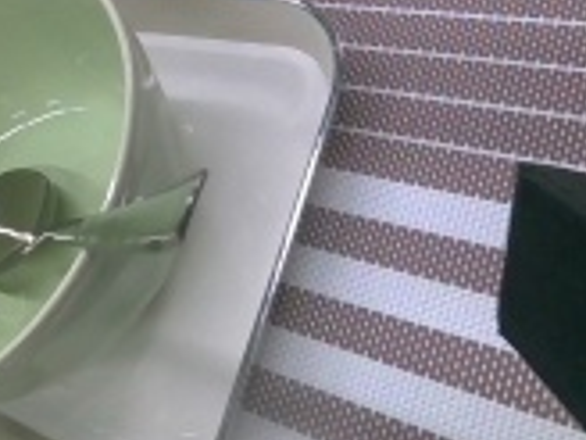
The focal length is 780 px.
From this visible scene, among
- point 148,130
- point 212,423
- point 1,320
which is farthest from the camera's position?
point 1,320

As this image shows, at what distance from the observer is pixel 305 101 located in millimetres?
223

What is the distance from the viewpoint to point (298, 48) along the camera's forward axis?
22.7 centimetres

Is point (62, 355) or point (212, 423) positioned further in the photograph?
point (212, 423)

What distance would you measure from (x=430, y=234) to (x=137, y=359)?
8.5 centimetres

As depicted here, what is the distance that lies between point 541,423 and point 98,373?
0.11 m

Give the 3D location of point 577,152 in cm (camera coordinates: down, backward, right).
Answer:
(-1.7, -19.5, 6.5)

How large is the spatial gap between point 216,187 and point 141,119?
6.2cm

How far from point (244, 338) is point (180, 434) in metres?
0.03

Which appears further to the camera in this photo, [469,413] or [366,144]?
[366,144]

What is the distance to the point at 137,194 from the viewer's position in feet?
0.54

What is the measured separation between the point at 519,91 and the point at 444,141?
0.86 inches

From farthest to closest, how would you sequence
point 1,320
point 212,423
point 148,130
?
point 1,320
point 212,423
point 148,130

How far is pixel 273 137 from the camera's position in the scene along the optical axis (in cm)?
22.2

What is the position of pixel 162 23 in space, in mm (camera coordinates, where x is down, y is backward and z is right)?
(-64, -246, -42)

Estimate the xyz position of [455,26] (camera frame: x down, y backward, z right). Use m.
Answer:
(-0.053, -0.216, 0.043)

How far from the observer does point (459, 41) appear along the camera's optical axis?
215mm

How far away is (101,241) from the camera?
0.15 metres

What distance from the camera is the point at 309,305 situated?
0.21m

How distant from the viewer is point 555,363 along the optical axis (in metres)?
0.10

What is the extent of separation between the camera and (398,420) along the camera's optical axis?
0.19 meters

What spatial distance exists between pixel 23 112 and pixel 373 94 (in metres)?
0.11

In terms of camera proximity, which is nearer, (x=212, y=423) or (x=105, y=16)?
(x=105, y=16)
